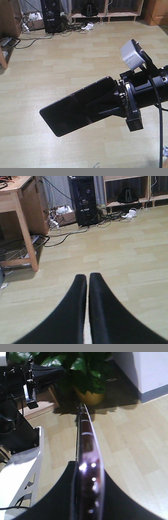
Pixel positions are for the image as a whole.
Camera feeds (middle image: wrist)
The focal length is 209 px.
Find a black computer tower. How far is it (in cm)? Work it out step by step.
Pixel: (83, 197)
Edges: (72, 200), (95, 196)
Size in the image = sqrt((95 - 72)^2 + (200 - 196)^2) = 23 px
Actual size: about 26.7 cm
Depth = focal length * actual size / size in the image = 209 * 26.7 / 23 = 242.6 cm
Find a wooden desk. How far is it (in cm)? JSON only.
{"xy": [4, 189], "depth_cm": 154.3}
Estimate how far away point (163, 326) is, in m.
1.17
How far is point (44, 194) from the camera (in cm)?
259.2
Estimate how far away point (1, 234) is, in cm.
251.3
